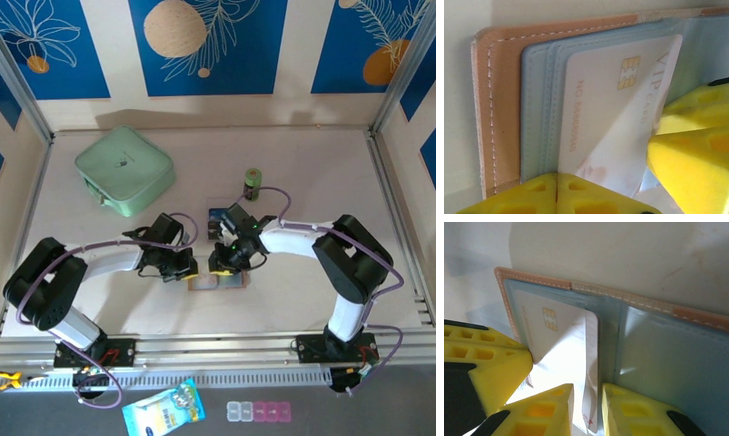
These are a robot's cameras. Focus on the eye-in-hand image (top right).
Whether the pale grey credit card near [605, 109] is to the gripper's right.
yes
